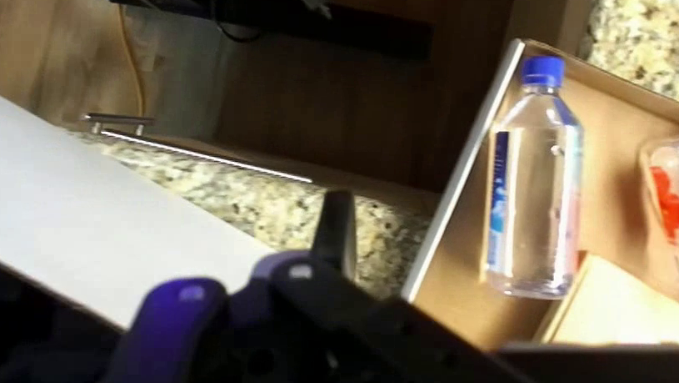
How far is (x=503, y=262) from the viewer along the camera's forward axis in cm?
45.2

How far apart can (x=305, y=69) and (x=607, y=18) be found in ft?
2.902

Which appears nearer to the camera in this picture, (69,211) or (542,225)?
(69,211)

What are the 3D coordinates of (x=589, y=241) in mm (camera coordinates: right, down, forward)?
(204, 41, 482)

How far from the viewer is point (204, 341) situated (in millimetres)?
101

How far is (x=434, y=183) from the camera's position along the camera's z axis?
4.227 feet

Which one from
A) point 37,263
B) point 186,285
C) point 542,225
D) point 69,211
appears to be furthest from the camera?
point 542,225

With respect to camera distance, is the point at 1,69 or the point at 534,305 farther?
the point at 1,69

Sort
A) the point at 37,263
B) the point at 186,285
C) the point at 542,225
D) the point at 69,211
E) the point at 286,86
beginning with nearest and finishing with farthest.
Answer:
the point at 186,285, the point at 37,263, the point at 69,211, the point at 542,225, the point at 286,86

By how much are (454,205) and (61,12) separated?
1.163 metres

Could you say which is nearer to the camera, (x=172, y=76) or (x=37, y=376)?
(x=37, y=376)

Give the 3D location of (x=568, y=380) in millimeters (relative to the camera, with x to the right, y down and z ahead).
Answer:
(34, 28, 88)

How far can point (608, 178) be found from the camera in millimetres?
481

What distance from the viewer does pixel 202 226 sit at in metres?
0.442

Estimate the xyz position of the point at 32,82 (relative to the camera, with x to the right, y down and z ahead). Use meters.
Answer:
(-0.639, -0.233, 1.362)

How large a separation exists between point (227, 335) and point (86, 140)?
441 millimetres

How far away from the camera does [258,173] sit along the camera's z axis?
51.4 centimetres

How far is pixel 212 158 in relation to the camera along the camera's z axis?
21.28 inches

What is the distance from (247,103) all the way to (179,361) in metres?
1.246

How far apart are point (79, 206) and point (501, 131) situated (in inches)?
11.59

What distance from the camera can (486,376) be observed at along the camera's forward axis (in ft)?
0.262

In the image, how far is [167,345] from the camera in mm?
99

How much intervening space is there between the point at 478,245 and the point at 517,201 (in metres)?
0.055
